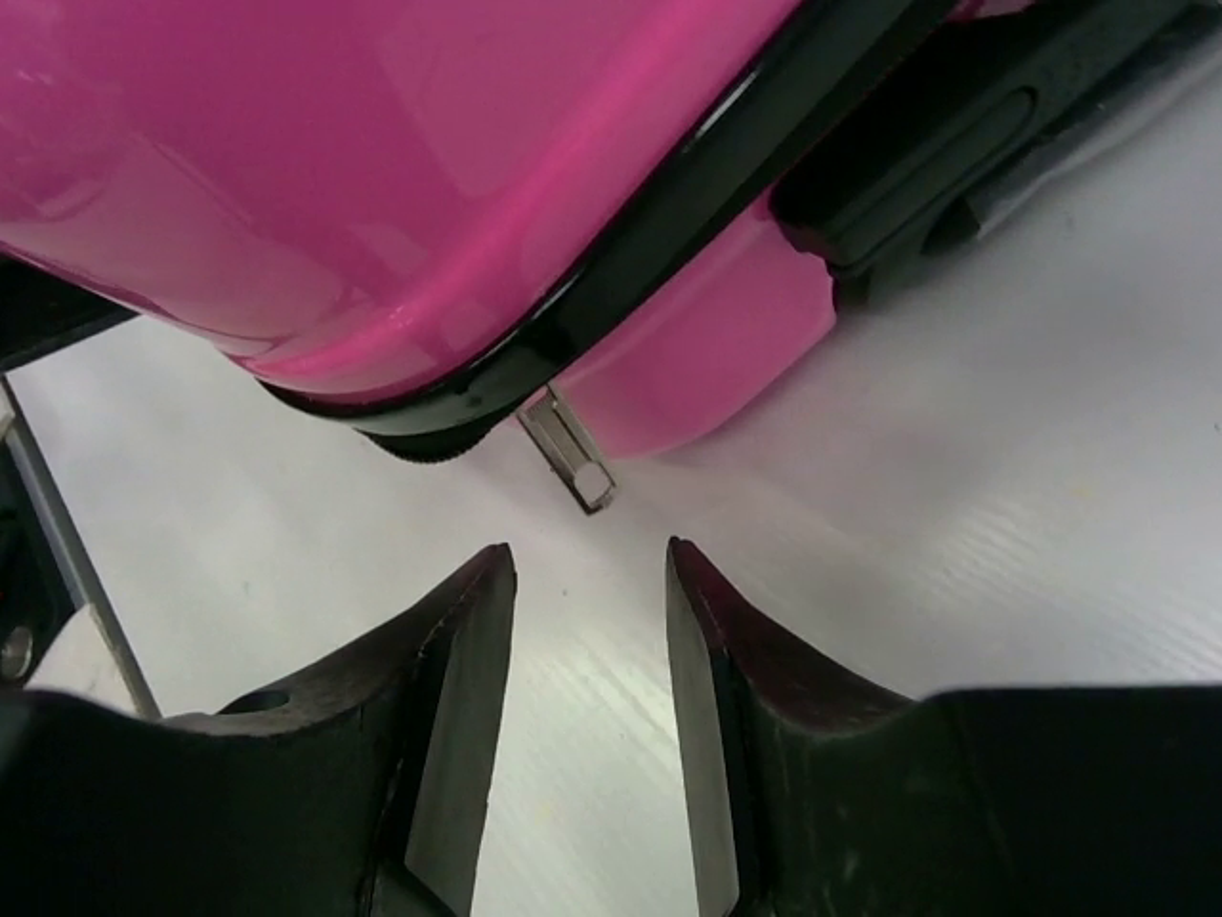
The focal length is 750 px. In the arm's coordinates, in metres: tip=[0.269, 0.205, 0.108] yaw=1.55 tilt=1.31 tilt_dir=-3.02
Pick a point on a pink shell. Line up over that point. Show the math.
Pink shell: pixel (382, 172)
Spot straight below the gripper: (735, 630)
Offset right in the picture ≈ 0.018 m, after correcting for the viewing angle (in raw pixels, the point is left of the landing spot)
Offset up in the picture ≈ 0.026 m
Picture right, in the arm's axes = (cos(yaw), sin(yaw)) = (cos(1.55), sin(1.55)) = (0.021, 1.000)
Picture up, in the arm's axes = (-sin(yaw), cos(yaw)) = (-1.000, 0.021)
Move = offset right · picture right + offset up · picture up = 0.018 · (0.021, 1.000) + 0.026 · (-1.000, 0.021) = (-0.026, 0.019) m
Goal = tip + move = (0.269, 0.205) + (-0.026, 0.019) = (0.243, 0.224) m
Distance to move = √((-0.026)² + 0.019²) = 0.032 m
Lined up to begin with (within 0.02 m)? 0.032 ≥ 0.02, so no
